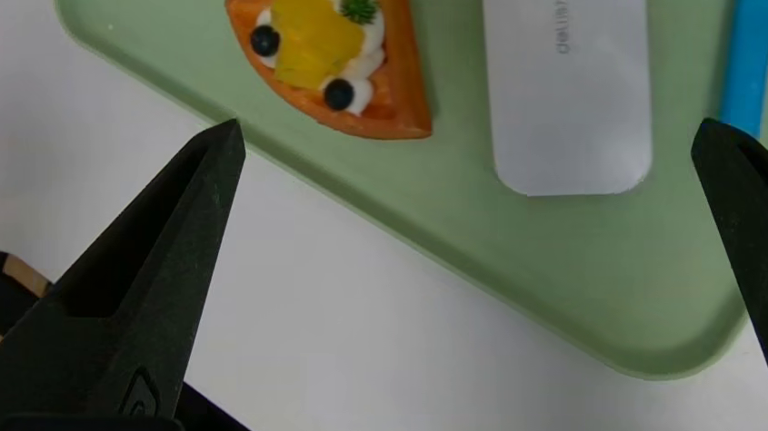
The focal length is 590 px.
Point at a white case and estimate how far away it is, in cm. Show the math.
Location: (566, 31)
Endpoints: (485, 31), (646, 22)
Span in the image = sqrt((646 - 485)^2 + (31 - 22)^2) = 161 px
Actual span: about 6.1 cm
Distance = focal length * actual span / span in the image = 590 * 6.1 / 161 = 22.4 cm
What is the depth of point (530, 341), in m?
0.27
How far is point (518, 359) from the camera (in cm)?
27.3
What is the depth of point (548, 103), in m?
0.23
